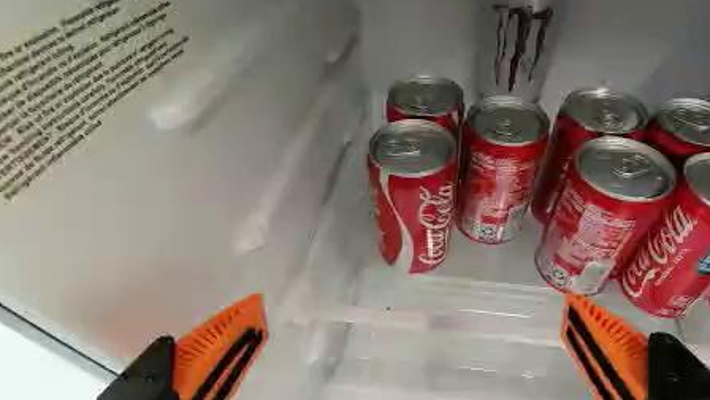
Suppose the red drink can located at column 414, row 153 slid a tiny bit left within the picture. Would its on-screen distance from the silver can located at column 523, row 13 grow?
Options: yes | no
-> yes
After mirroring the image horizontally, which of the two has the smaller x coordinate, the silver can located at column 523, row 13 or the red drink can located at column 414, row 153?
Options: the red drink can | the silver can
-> the silver can
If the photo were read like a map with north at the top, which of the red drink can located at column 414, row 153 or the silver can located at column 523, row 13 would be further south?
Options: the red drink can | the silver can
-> the red drink can
